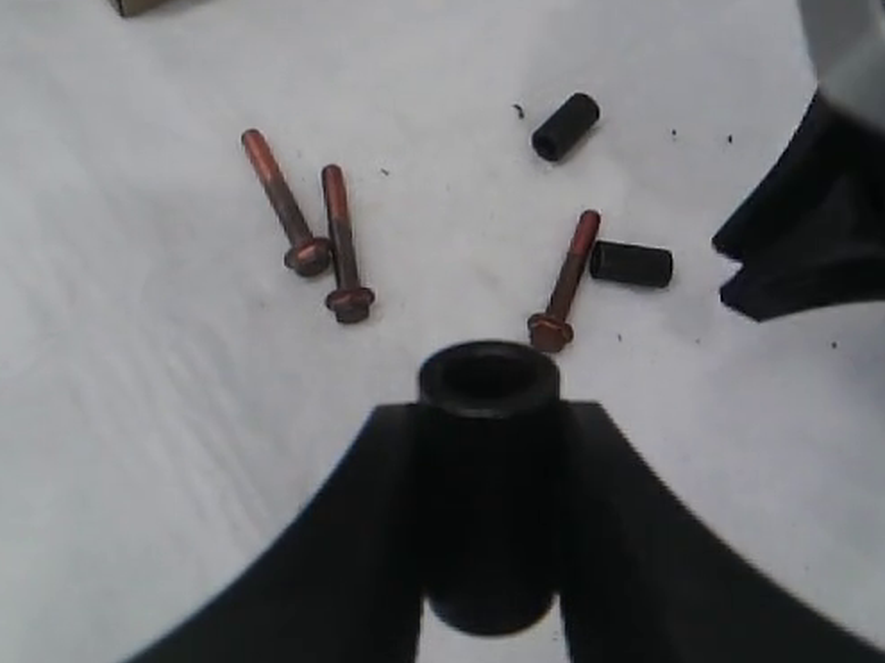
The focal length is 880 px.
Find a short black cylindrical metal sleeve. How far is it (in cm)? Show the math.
Pixel: (488, 553)
Edge pixels: (489, 342), (489, 637)
Apparent size = 637 − 342 = 295 px
Real size ≈ 3.7 cm
Depth = focal length × real size ÷ apparent size = 880 × 3.7 ÷ 295 = 11.0 cm
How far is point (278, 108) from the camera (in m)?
0.402
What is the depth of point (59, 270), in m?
0.347
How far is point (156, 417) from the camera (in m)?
0.330
